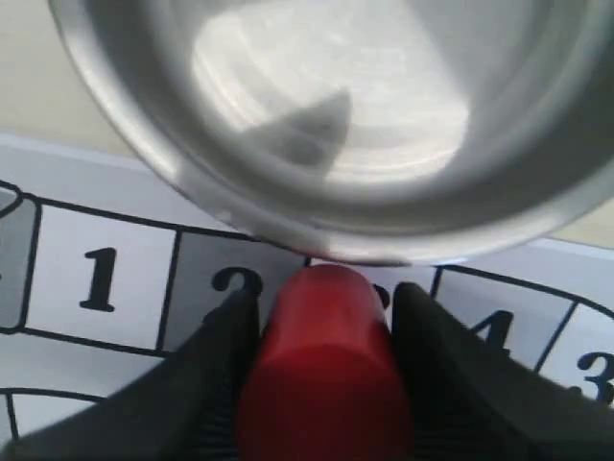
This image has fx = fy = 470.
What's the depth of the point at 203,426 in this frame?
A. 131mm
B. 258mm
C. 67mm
C
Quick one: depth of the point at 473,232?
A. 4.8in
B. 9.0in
A
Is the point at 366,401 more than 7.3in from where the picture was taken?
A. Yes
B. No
B
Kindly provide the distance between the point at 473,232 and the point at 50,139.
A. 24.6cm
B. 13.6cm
B
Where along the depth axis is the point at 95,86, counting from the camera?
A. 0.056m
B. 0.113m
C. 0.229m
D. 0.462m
B
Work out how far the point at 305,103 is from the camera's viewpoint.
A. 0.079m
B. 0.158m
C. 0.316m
B
